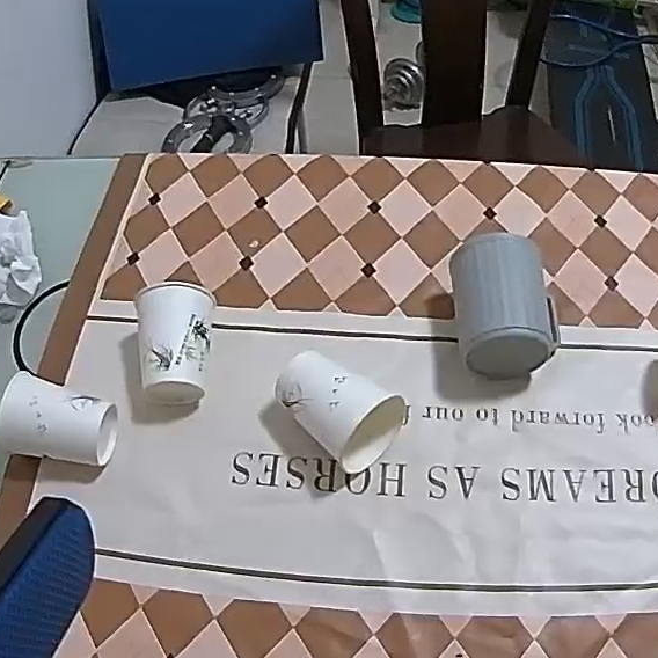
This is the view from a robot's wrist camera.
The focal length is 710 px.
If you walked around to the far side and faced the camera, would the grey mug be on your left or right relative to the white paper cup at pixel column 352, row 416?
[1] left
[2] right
1
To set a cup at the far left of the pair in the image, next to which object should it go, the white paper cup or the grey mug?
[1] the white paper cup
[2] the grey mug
1
